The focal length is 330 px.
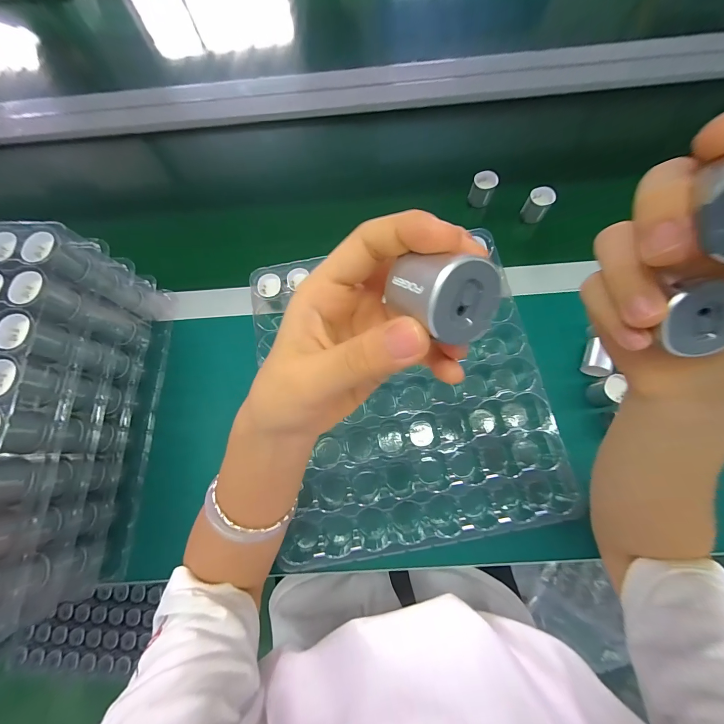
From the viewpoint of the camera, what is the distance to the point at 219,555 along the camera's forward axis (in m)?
0.24

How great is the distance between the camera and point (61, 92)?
1.18 m

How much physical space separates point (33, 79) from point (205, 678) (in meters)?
1.89

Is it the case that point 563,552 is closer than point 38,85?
Yes

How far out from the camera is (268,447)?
18.3 cm

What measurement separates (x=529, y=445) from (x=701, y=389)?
22.8 centimetres

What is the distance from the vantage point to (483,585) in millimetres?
427

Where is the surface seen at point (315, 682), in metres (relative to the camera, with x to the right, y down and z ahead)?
(-0.031, 0.215, 0.221)

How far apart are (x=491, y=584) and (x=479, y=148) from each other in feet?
3.87

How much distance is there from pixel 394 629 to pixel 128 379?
1.208ft

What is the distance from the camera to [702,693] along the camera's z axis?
0.18 m

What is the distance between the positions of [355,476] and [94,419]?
26.5 cm

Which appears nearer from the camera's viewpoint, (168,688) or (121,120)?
(168,688)

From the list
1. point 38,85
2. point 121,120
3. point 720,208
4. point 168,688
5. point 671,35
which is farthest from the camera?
point 121,120

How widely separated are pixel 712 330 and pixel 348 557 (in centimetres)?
30.4

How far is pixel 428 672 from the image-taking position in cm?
25.4

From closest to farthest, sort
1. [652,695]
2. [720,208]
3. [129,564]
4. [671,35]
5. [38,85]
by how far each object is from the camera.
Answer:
[720,208] < [652,695] < [129,564] < [671,35] < [38,85]

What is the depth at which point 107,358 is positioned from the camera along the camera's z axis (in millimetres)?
336

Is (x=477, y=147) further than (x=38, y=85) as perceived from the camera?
No

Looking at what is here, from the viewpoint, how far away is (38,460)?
276 millimetres

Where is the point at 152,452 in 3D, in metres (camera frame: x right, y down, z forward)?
(-0.245, 0.106, 0.386)

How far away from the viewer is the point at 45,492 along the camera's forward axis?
26.7 centimetres

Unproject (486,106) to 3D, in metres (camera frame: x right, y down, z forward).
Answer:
(0.374, -0.770, 0.993)
